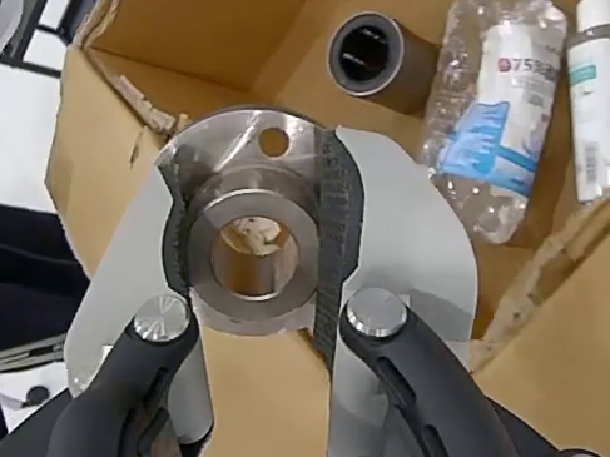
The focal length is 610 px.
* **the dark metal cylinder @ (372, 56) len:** 0.07 m
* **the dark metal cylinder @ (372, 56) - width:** 0.05 m
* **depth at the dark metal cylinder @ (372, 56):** 0.37 m
